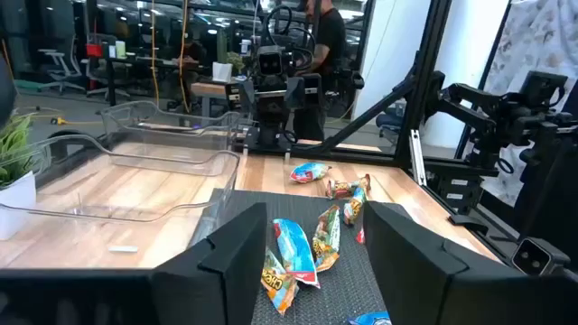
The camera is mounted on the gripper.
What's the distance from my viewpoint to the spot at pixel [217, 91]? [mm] The camera is 2045 millimetres from the spot at pixel [217, 91].
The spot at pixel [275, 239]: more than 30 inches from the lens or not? no
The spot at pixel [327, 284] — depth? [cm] About 34.4 centimetres.
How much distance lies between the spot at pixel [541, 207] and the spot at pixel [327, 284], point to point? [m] approx 2.537 metres
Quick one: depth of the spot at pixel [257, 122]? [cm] Estimated at 76.8 centimetres.
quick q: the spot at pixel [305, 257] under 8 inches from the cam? no
